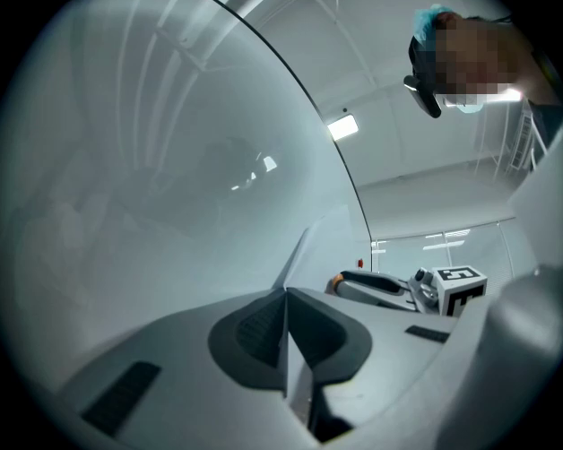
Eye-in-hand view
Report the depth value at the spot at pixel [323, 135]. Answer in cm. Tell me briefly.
Estimated at 27.4 cm.
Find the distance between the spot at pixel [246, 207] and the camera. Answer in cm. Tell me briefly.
10.0 cm.
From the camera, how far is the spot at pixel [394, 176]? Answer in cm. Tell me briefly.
184.3 cm.
